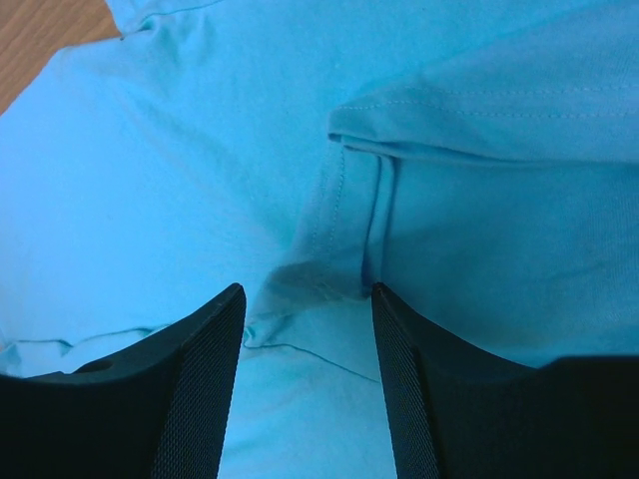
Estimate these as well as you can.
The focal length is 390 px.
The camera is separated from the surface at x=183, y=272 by 21.4 cm.
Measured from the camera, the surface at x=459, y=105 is 11.3 cm away.
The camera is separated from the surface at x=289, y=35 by 14.2 cm.
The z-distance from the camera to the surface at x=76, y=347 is 31.5 cm.
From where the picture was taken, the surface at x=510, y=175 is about 11.7 cm away.
